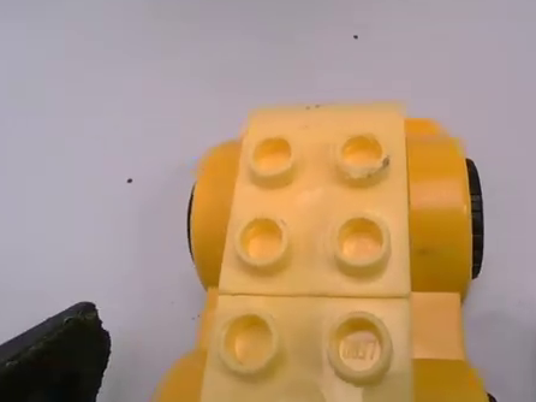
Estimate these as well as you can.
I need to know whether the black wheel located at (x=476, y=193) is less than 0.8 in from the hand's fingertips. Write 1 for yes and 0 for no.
0
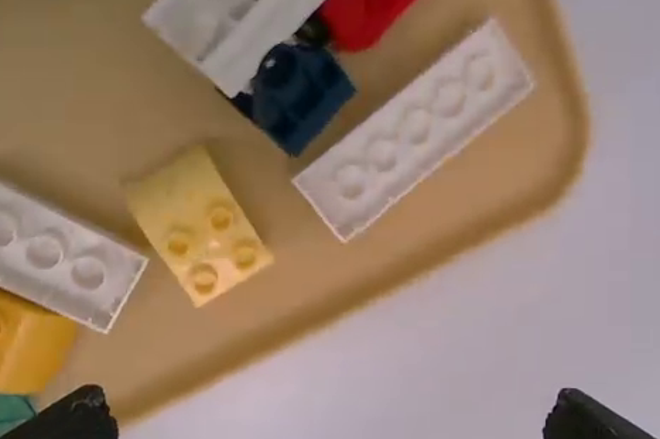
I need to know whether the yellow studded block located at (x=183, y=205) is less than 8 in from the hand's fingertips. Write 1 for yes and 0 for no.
1
